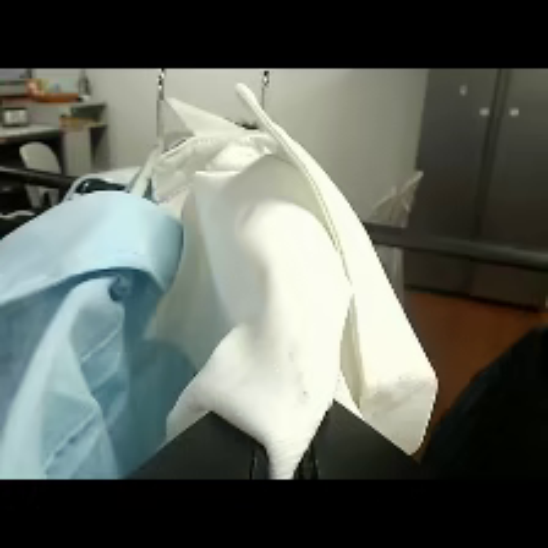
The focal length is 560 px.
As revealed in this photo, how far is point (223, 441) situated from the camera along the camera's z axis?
4.86 inches

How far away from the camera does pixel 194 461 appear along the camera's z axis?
0.112 meters

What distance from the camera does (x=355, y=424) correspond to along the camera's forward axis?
0.434 ft

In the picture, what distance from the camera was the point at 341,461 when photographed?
11.8 cm

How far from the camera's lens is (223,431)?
0.128 metres

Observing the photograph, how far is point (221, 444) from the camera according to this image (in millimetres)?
122
